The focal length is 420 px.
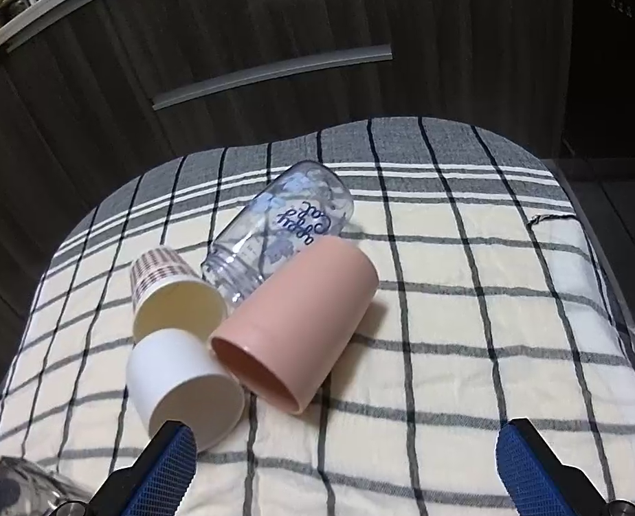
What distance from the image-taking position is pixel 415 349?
0.28 meters

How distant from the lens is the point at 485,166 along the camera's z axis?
394 millimetres

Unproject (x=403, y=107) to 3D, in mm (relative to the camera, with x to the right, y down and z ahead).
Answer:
(193, -355, 933)

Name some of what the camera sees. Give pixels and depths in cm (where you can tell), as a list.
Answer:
- white cup [182, 388]: 22.4 cm
- metal handle [271, 75]: 90.4 cm
- striped paper cup [172, 292]: 28.3 cm
- pink cup [295, 316]: 24.1 cm
- clear printed tumbler [282, 237]

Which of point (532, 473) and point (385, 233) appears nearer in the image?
point (532, 473)

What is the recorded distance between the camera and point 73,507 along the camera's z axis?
0.224 feet

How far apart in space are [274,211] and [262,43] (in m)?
0.70

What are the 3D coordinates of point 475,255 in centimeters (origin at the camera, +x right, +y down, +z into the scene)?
(12.5, -0.3, 32.0)

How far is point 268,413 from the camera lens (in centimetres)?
26.9

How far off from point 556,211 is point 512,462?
303 millimetres

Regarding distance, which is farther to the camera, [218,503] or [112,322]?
[112,322]

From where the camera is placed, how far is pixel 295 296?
0.819ft

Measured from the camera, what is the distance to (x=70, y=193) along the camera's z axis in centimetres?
113.7

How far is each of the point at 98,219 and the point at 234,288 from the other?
1.047ft

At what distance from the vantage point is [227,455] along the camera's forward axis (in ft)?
0.82

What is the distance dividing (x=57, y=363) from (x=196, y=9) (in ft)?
2.54

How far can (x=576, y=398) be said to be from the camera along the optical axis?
22.0 cm

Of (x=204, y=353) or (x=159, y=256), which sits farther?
(x=159, y=256)
